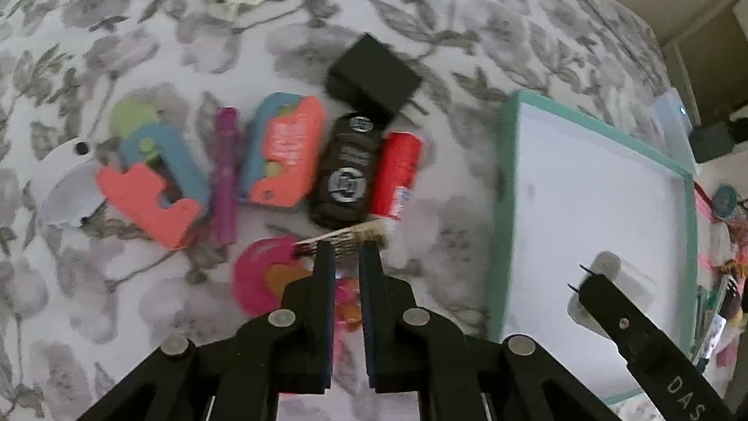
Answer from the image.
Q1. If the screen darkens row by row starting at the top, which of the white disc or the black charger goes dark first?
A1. the black charger

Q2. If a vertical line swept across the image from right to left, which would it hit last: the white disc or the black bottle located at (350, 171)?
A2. the white disc

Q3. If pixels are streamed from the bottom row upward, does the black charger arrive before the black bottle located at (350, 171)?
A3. no

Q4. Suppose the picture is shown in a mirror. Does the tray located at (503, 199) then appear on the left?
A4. yes

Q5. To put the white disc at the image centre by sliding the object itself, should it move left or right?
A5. right

